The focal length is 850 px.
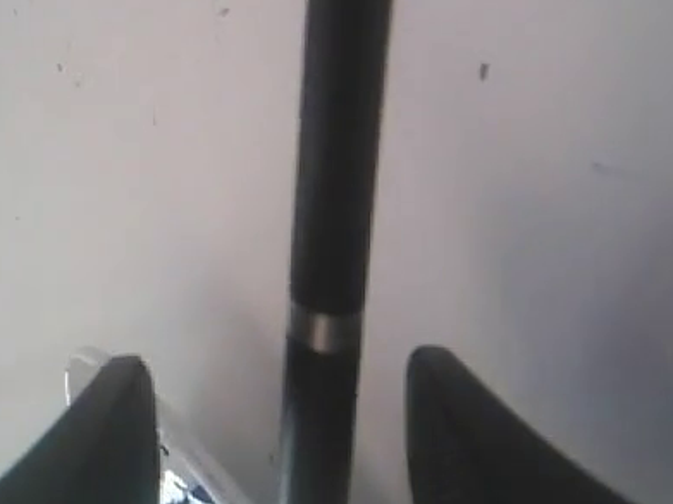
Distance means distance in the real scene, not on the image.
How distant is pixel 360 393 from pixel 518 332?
0.046 meters

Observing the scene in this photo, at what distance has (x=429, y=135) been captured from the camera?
136 mm

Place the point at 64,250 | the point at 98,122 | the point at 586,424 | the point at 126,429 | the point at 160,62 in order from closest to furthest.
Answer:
1. the point at 126,429
2. the point at 586,424
3. the point at 160,62
4. the point at 98,122
5. the point at 64,250

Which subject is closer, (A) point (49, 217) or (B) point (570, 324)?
(B) point (570, 324)

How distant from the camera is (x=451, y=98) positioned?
0.130 m

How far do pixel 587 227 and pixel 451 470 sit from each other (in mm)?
39

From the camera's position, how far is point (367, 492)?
0.172m

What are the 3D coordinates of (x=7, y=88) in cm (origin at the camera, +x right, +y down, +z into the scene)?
(-13.3, -6.6, 33.2)

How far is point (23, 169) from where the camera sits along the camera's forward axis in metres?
0.332

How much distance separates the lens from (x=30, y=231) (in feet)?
1.116

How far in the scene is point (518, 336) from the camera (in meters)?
0.130

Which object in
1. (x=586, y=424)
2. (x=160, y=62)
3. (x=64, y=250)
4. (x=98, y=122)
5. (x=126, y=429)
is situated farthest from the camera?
(x=64, y=250)

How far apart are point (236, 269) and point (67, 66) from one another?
0.371 ft

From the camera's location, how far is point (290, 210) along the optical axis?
17.4 cm

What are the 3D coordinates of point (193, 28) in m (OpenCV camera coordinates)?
(-0.033, -0.052, 0.192)

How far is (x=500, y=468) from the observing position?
8.8cm

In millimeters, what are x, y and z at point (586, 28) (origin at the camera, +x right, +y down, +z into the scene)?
(31, -28, 109)

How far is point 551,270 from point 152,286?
0.479 ft

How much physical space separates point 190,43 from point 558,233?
11.0 cm

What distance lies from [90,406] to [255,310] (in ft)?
0.308

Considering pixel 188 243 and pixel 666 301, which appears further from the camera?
pixel 188 243

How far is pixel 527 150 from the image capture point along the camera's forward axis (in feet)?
0.396

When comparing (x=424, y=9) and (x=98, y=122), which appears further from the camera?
(x=98, y=122)
